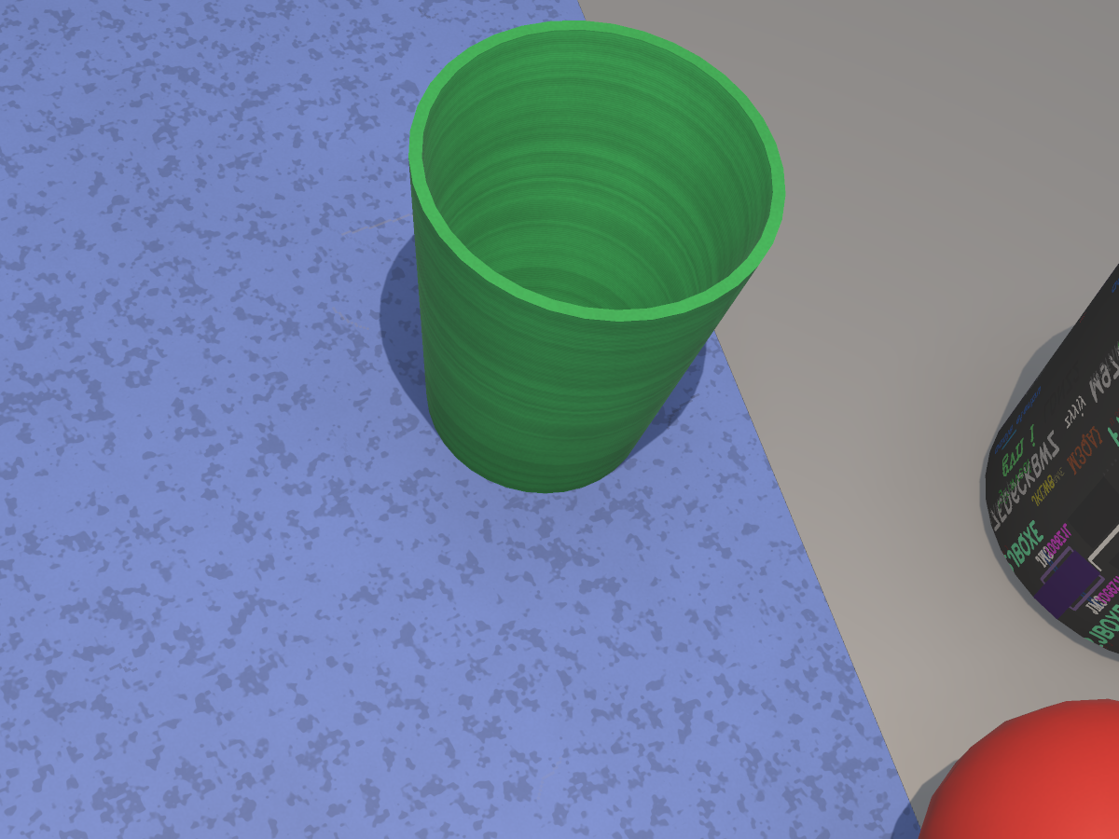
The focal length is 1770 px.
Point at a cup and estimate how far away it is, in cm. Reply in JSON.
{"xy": [583, 220], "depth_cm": 46.9}
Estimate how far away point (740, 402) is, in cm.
49.5
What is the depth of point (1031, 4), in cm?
59.5
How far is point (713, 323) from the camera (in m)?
0.406
